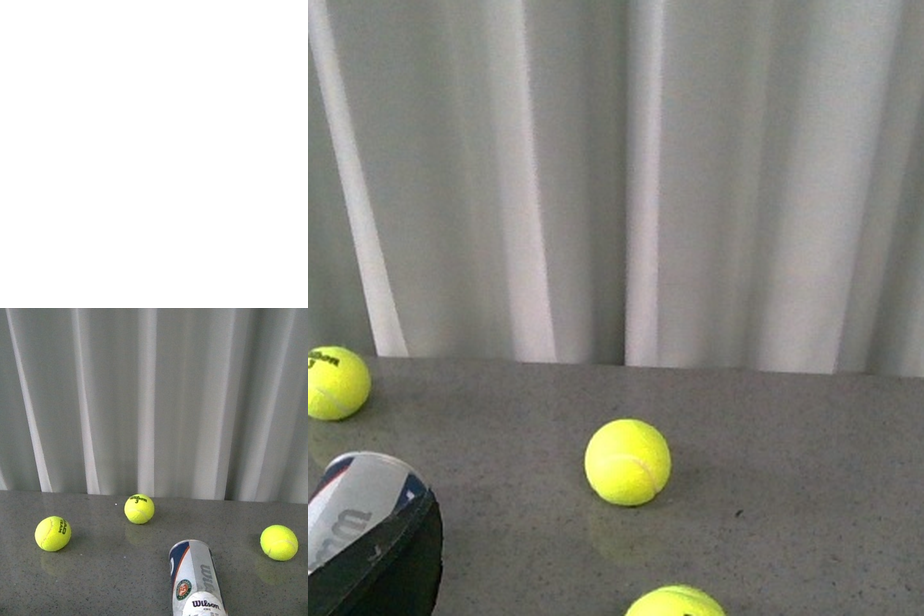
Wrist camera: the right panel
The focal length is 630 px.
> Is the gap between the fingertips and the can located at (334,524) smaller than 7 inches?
No
